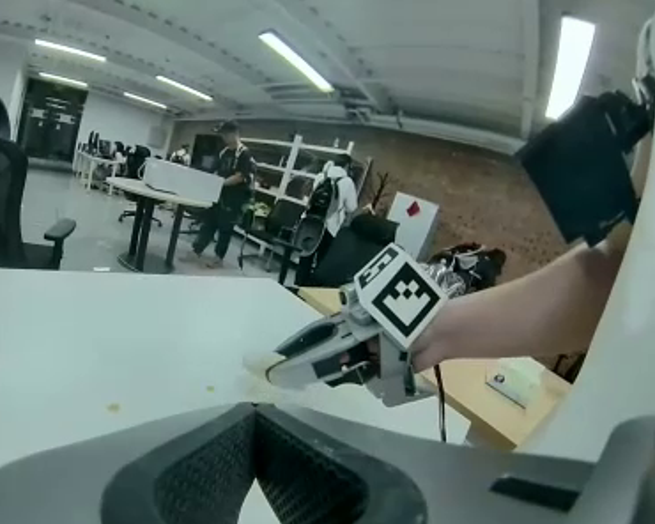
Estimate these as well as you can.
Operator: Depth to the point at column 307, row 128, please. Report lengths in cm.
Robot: 450.0 cm.
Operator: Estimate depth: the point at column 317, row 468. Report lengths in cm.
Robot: The camera is 6.9 cm from the point at column 317, row 468.
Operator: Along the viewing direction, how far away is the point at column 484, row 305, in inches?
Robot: Estimated at 11.1 in.
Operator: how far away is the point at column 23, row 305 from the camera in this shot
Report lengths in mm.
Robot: Estimated at 212 mm.
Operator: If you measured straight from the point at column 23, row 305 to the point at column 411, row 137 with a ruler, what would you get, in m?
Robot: Roughly 4.320 m in a straight line.
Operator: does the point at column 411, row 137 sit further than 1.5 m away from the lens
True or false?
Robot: True
